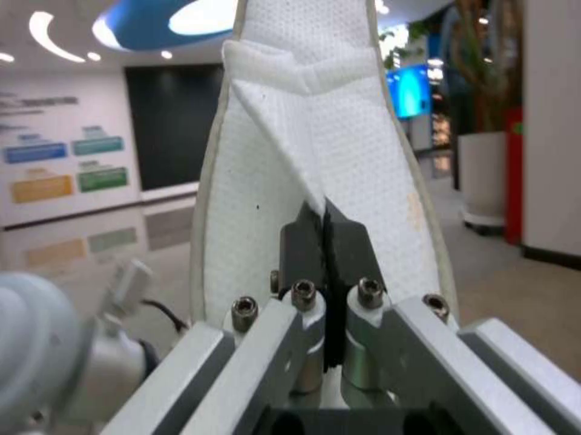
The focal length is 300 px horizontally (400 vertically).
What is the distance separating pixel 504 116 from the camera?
1.785 meters

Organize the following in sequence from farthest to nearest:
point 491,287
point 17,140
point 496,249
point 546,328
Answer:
1. point 17,140
2. point 496,249
3. point 491,287
4. point 546,328

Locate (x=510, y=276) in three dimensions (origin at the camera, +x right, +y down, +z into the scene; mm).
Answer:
(1012, 206, 1314)

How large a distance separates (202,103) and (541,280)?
5369mm

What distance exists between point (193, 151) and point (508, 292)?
17.150 feet

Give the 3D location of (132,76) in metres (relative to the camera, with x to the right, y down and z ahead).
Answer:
(-2.881, -1.918, 5.196)

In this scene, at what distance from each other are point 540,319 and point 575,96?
0.771m

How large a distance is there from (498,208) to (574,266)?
537 millimetres

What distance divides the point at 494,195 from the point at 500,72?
58.0 cm

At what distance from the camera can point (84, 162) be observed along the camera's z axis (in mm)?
4909

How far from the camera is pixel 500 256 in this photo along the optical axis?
1.513 meters

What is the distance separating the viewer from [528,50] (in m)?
1.332

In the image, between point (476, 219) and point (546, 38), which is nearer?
point (546, 38)

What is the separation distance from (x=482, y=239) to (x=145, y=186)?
514.6cm

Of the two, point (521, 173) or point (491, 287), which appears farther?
point (521, 173)

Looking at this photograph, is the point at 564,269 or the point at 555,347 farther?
the point at 564,269

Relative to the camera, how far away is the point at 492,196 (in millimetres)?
1769

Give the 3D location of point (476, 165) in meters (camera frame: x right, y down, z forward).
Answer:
(1.179, -0.247, 1.815)

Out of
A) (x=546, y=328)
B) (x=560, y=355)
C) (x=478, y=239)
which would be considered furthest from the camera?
(x=478, y=239)

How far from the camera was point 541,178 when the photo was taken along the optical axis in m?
1.365

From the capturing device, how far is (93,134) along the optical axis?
16.368 ft

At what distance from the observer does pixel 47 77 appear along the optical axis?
15.674 feet

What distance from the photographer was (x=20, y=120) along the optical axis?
4625mm
